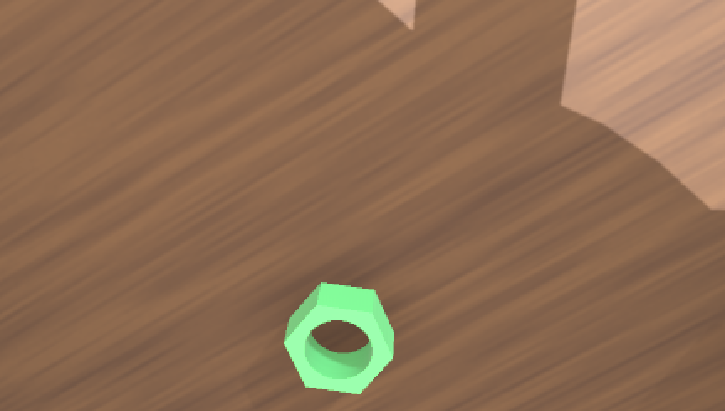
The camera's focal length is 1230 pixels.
How distant is the surface at column 427, row 72 from the nut located at column 331, row 363? A rough figure will do.
3 cm.
Where along the depth axis is the surface at column 323, row 259, counting from the camera? A rough figure will do.
13 cm.
More than 30 cm between the camera and the nut located at column 331, row 363? Write 1 for yes and 0 for no.
0
Guess how far the surface at column 668, row 249 is from the lens. A rough figure will do.
12 cm.
Give me the depth of the surface at column 427, row 72. A rough figure will do.
12 cm.
Check whether the distance from the camera to the surface at column 643, row 368 exceeds 10 cm. Write 1 for yes and 0 for no.
1
How far does the surface at column 229, row 93 lie from the point of view of this shot? A rough figure will do.
12 cm.
